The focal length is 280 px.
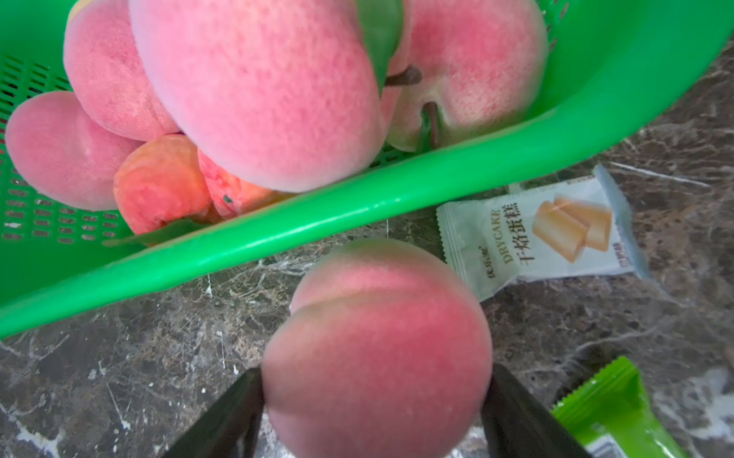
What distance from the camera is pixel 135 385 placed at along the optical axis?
0.736ft

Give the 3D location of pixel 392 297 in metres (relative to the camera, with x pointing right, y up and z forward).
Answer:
(0.008, -0.018, 0.081)

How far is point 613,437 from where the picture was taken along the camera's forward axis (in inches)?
4.41

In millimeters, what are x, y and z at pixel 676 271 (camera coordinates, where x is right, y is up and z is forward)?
(145, -19, 127)

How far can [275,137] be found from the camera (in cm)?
6.8

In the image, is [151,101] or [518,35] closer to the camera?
[518,35]

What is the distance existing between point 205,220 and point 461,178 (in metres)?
0.151

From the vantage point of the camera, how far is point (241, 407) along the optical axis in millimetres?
79

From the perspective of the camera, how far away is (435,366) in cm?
7.6

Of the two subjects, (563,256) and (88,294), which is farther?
(563,256)

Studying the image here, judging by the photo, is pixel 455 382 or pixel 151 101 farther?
pixel 151 101

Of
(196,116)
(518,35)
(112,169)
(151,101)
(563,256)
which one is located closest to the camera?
(196,116)

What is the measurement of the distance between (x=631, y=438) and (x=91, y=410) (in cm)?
35.4

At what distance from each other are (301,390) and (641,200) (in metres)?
0.175

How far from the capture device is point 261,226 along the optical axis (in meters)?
0.087

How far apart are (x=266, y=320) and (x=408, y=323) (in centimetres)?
14.6

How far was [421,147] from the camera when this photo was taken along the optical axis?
0.435 ft

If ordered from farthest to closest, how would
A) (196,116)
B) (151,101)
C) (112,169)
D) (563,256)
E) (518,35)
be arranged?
(112,169) → (151,101) → (563,256) → (518,35) → (196,116)

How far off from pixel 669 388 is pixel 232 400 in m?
0.177

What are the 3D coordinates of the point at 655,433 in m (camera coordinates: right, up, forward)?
(0.114, -0.075, 0.108)

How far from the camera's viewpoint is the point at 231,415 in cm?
7.4

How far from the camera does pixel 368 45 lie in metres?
0.064
